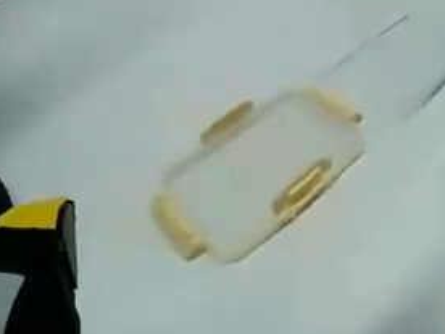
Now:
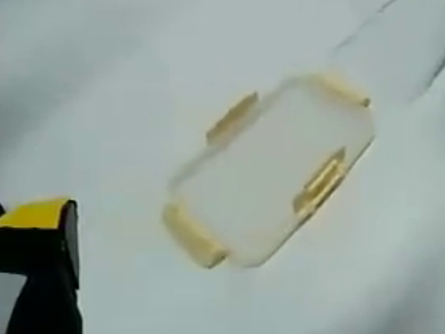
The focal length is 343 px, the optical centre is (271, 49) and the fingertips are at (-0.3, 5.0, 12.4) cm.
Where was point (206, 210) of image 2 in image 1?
[193, 206]
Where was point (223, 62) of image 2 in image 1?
[226, 70]
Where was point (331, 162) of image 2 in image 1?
[314, 170]
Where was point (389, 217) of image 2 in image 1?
[369, 227]
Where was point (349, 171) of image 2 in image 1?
[334, 181]
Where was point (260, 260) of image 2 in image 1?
[238, 257]
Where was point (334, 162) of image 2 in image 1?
[317, 170]
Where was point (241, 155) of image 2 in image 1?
[232, 157]
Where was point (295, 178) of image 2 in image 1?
[278, 183]
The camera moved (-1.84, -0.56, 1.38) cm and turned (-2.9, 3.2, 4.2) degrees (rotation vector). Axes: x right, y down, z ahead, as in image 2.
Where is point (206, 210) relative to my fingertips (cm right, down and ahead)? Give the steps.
Same point in image 1: (193, 206)
Lens distortion: significant, but it mostly cancels in the depth
Corrected for the turn = (193, 206) rotated by (2.9, -3.2, -4.2) degrees = (186, 193)
Parallax in x = 186 − 206 = -20 px
Pixels from centre = 186 − 271 = -85 px
Depth = (focal length × move right − pixels from centre × move ahead) ÷ parallax = (343 × (-1.84) − (-85) × 1.38) ÷ (-20) = (-631.12 − (-117.3)) ÷ (-20) = -513.82 ÷ (-20) = 25.7 cm
Right of the camera ≈ -5.4 cm
Down from the camera ≈ 13.4 cm
From the fingertips = (right, down, depth) − fingertips = (-5.4, 13.4, 25.7) − (-0.3, 5.0, 12.4) = (-5.1, 8.4, 13.3) cm
Would closing now pinch that exact spot? no
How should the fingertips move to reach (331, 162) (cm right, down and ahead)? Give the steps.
Same point in image 1: (314, 170)
Lens distortion: small
Corrected for the turn = (314, 170) rotated by (2.9, -3.2, -4.2) degrees = (302, 147)
Parallax in x = 302 − 331 = -29 px
Pixels from centre = 302 − 271 = 31 px
Depth = (focal length × move right − pixels from centre × move ahead) ÷ parallax = (343 × (-1.84) − 31 × 1.38) ÷ (-29) = (-631.12 − 42.78) ÷ (-29) = -673.9 ÷ (-29) = 23.2 cm
Right of the camera ≈ 4.2 cm
Down from the camera ≈ 8.0 cm
From the fingertips = (right, down, depth) − fingertips = (4.2, 8.0, 23.2) − (-0.3, 5.0, 12.4) = (4.5, 3.0, 10.8) cm
Would closing now pinch that exact spot? no
